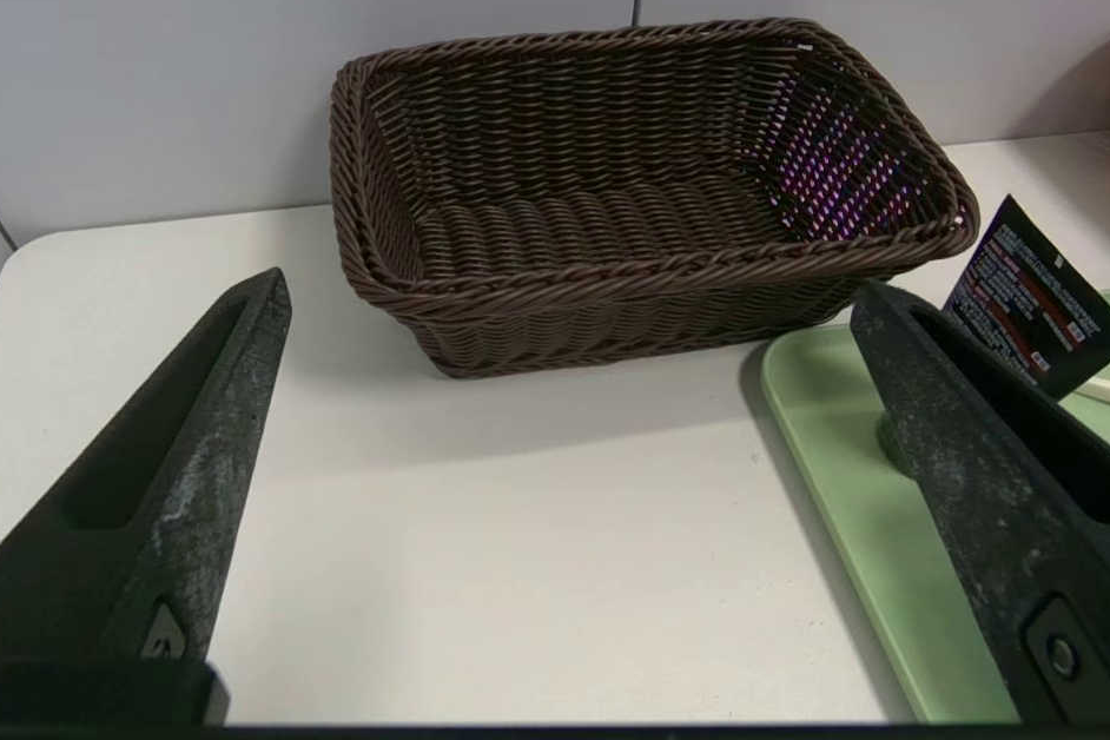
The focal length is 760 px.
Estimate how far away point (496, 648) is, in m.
0.31
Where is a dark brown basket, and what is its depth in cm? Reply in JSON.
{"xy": [629, 193], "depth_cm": 49.5}
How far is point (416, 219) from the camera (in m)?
0.47
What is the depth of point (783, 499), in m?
0.36
